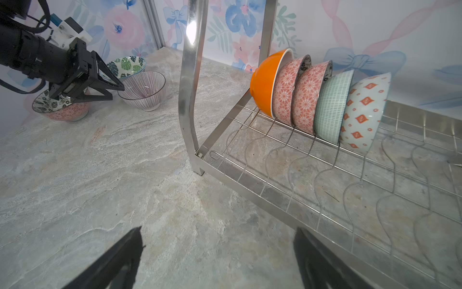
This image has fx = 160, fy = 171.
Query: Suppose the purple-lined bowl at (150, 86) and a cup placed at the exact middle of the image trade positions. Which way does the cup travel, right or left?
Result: Left.
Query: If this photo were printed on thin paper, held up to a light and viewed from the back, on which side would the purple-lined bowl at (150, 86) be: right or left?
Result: Right.
